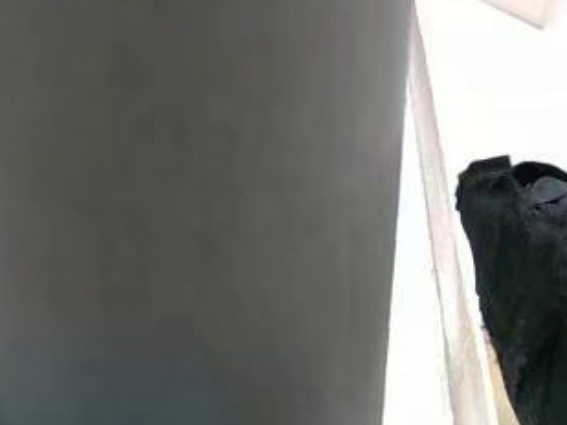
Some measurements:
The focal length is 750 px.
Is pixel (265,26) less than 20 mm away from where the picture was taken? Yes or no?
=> no
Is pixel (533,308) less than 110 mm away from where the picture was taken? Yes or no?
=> yes
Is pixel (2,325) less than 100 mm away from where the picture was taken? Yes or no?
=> yes
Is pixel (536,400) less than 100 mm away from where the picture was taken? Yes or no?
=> yes
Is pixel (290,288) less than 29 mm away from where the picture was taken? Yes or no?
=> no
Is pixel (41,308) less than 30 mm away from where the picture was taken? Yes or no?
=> no
